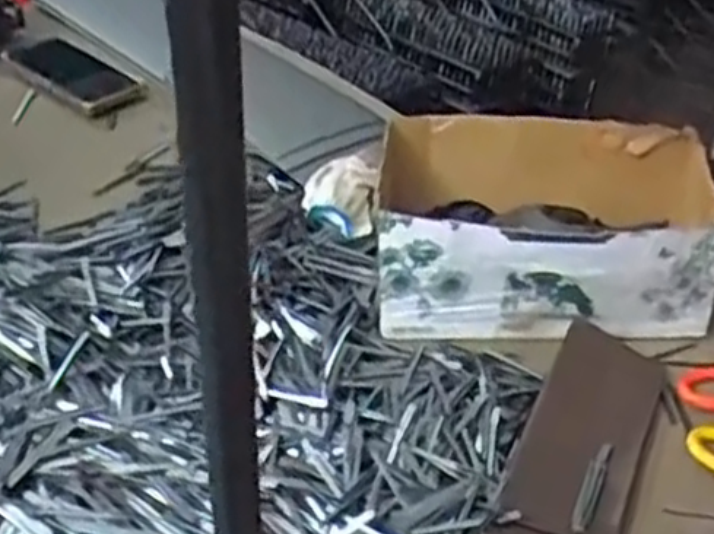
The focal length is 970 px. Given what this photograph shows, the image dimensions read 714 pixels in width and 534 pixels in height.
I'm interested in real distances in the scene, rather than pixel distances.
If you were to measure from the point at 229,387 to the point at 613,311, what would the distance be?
628mm

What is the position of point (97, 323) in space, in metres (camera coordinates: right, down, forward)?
(-0.212, 0.046, 0.810)

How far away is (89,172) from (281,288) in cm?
29.8

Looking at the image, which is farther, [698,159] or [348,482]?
[698,159]

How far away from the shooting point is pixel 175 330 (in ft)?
2.65

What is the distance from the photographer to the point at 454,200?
0.95m

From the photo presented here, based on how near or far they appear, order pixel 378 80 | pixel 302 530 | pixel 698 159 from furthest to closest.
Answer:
pixel 378 80, pixel 698 159, pixel 302 530

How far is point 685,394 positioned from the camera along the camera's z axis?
0.71m

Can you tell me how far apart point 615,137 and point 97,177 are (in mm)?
523

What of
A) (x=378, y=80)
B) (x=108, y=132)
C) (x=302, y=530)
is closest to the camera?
(x=302, y=530)

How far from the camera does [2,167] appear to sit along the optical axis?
102.9 cm

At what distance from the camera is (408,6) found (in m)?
1.56

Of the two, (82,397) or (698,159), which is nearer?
(82,397)

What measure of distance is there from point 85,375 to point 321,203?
302 mm

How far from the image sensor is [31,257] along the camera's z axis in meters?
0.88

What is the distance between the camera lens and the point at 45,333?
0.79 metres

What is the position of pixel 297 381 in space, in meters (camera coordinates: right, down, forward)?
(-0.046, 0.088, 0.750)

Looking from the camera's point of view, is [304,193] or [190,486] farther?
[304,193]

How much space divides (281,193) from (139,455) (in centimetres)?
38.3

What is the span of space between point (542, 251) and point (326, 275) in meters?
0.21

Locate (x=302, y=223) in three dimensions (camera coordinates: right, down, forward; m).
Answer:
(-0.050, -0.040, 0.916)

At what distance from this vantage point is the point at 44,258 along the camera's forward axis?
87.7 cm

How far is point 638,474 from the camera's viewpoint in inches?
25.92
